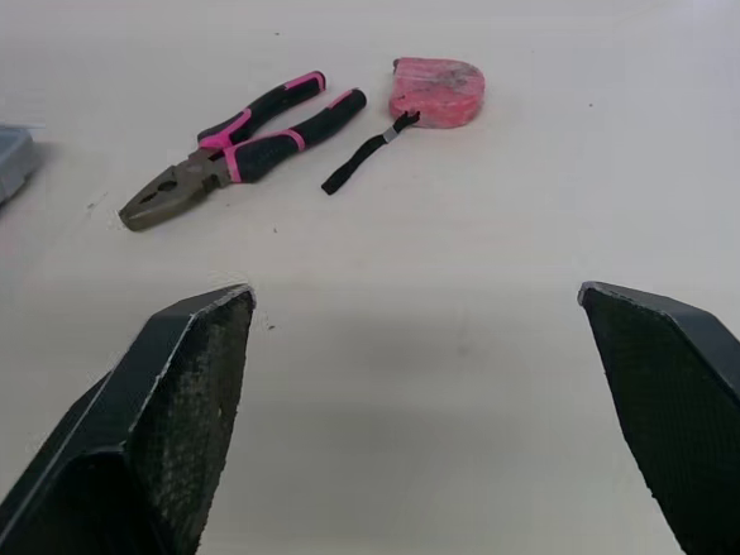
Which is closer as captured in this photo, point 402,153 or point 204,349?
point 204,349

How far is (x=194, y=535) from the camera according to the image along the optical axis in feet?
0.232

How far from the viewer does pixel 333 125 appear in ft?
0.944

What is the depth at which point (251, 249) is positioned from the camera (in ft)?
0.778

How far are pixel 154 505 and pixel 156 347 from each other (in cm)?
2.0

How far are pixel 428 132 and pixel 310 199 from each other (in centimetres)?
8.8

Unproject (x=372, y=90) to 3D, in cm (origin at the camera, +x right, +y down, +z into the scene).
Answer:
(0.2, -12.7, 33.4)

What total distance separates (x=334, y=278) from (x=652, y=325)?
15.5cm

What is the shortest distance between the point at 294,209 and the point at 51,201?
0.135 m

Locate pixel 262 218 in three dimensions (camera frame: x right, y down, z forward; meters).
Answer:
(-0.055, -0.030, 0.253)

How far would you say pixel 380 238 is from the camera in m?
0.236

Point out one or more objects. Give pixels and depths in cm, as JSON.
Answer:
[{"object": "pink tape measure", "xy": [435, 91], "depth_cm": 30.1}, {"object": "pliers", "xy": [237, 151], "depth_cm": 26.2}]

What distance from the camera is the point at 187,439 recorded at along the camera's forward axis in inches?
2.71

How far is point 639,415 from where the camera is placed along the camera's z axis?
0.082 meters

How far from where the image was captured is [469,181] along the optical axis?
26.2 centimetres

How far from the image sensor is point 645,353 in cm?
7.9

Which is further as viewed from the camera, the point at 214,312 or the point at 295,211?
the point at 295,211

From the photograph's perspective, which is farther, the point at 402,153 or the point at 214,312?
the point at 402,153
